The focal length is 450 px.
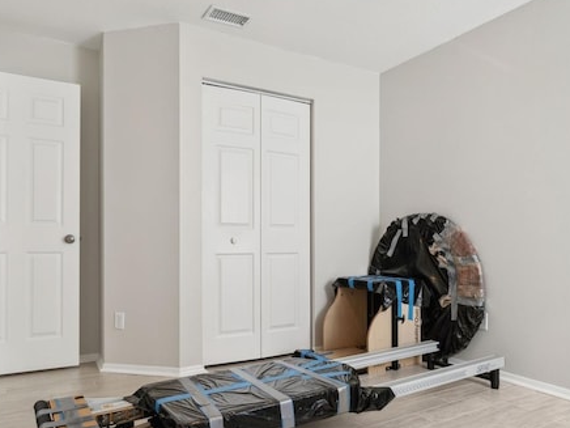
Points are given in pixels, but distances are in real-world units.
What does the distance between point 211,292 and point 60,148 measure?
1.55 metres

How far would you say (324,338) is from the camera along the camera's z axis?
12.2 feet

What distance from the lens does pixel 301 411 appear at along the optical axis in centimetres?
195

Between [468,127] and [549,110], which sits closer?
[549,110]

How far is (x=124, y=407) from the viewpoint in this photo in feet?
6.61

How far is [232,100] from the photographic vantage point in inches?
145

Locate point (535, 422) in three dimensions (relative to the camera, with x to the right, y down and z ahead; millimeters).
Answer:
(1327, 1101, 2267)

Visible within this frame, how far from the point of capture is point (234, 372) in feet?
7.70

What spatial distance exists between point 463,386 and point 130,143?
2908 millimetres

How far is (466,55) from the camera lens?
11.2ft

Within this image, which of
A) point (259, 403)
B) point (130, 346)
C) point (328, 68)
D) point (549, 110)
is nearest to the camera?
point (259, 403)

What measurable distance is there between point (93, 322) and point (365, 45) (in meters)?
3.13

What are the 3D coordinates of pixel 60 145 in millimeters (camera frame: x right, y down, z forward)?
(-1664, -500, 3547)

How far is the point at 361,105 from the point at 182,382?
2988mm

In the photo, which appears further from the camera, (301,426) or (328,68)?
(328,68)

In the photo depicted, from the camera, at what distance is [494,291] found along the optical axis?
3114 millimetres

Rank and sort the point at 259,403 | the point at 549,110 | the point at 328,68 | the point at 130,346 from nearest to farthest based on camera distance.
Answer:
the point at 259,403
the point at 549,110
the point at 130,346
the point at 328,68

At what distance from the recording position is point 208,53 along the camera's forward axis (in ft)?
11.6

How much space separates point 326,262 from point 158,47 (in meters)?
2.15

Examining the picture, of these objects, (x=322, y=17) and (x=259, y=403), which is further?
(x=322, y=17)

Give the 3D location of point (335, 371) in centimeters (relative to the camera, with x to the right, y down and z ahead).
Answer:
(26, 82, 230)

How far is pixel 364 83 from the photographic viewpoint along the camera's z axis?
425 cm

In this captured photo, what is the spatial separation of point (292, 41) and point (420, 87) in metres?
1.14
